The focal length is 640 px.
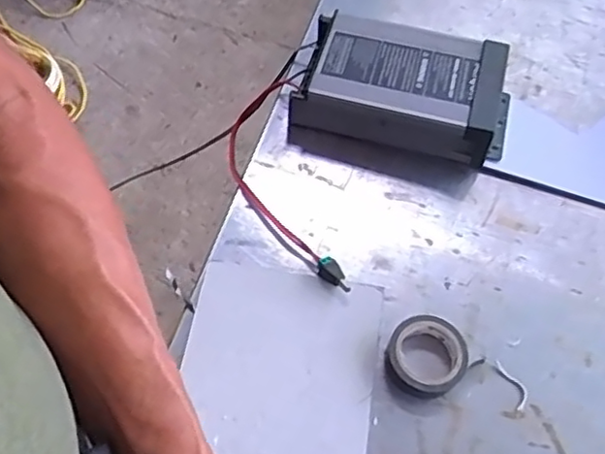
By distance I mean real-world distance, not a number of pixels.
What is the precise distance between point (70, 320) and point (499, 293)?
1.094 ft

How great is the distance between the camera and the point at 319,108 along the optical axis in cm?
55.1

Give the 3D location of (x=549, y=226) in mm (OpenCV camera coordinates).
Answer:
(209, 0, 542)

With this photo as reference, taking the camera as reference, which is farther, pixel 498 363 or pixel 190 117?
pixel 190 117

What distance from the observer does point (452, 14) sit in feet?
2.242

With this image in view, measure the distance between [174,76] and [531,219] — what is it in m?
1.276

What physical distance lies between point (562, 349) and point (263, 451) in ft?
0.781

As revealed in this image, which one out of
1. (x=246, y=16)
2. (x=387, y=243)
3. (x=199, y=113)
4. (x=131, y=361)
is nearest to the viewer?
(x=131, y=361)

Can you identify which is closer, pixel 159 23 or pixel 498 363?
pixel 498 363

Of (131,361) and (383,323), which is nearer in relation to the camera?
(131,361)

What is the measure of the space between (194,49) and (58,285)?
1.443m

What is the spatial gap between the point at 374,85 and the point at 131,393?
1.122 ft

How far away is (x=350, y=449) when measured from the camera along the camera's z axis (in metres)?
0.438

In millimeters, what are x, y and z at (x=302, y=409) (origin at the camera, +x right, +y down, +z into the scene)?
(0, 129, 451)

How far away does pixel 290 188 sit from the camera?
1.805 ft

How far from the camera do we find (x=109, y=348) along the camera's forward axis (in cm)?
31.5

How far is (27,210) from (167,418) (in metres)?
0.123

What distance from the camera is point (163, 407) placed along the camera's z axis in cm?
31.1

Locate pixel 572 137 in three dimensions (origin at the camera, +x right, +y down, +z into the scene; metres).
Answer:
(0.251, -0.083, 0.594)

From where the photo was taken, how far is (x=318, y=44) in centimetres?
60.4

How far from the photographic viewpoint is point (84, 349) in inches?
12.50

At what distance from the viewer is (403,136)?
55.4 centimetres

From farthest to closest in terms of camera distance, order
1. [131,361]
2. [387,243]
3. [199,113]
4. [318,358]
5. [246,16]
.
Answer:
[246,16] → [199,113] → [387,243] → [318,358] → [131,361]
